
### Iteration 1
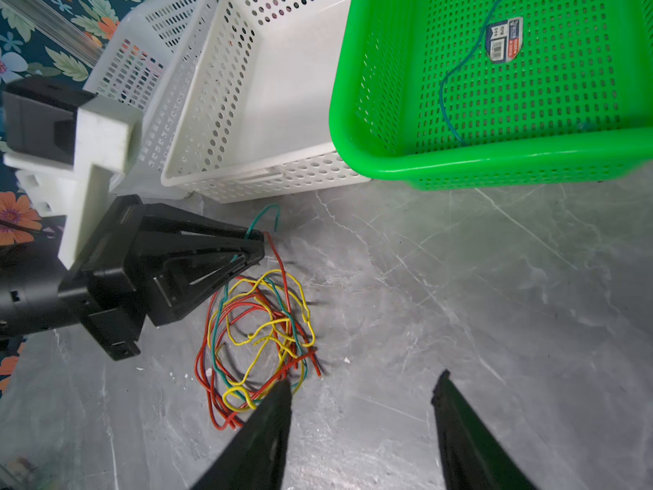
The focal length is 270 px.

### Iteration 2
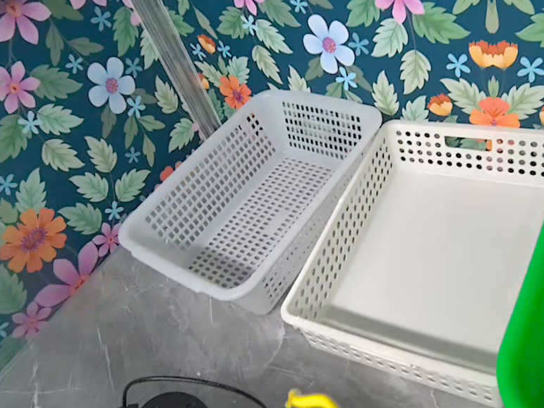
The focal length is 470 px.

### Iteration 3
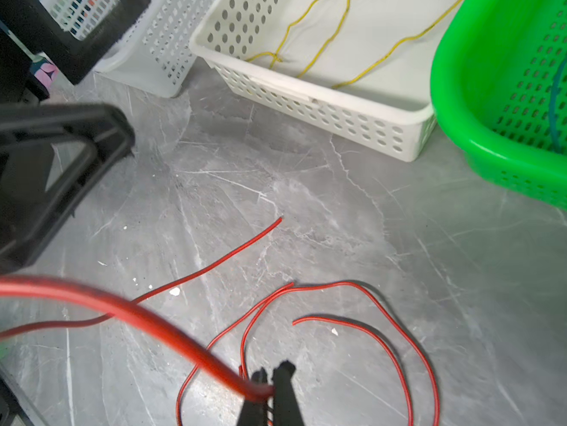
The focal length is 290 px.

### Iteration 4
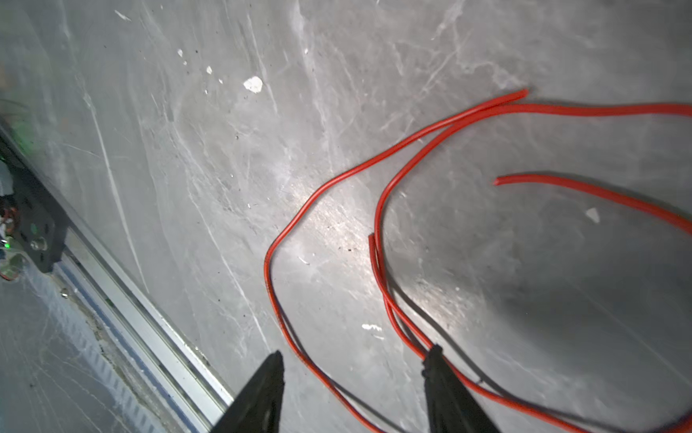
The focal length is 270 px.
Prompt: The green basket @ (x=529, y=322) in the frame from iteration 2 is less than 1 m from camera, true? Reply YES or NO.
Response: YES.

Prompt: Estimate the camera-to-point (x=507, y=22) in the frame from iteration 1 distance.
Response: 0.273 m.

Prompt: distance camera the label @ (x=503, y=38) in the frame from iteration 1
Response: 0.269 m.

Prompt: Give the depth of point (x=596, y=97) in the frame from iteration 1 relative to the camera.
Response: 0.213 m.

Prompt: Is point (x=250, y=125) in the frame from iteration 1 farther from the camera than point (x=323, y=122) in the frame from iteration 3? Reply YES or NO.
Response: YES.

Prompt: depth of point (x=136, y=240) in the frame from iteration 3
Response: 0.351 m.

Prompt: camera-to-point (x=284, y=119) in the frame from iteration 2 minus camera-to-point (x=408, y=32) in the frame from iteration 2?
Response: 0.217 m.

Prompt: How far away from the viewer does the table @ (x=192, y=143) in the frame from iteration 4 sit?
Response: 0.183 m.

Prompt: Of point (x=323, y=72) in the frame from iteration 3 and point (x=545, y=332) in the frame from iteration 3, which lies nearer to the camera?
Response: Point (x=545, y=332) in the frame from iteration 3.

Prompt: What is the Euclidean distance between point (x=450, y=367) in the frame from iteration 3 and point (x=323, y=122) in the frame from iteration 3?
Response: 0.220 m.

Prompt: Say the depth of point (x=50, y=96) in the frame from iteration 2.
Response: 0.826 m.

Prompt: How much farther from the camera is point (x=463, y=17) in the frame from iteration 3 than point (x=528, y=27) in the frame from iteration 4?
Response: 0.090 m.

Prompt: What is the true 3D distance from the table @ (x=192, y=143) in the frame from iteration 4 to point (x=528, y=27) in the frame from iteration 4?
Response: 0.196 m.

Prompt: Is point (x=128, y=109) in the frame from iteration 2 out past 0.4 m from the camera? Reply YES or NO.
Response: YES.

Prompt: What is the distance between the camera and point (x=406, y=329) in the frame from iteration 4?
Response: 0.143 m.

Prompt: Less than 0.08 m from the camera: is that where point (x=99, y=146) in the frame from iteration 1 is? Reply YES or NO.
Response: NO.

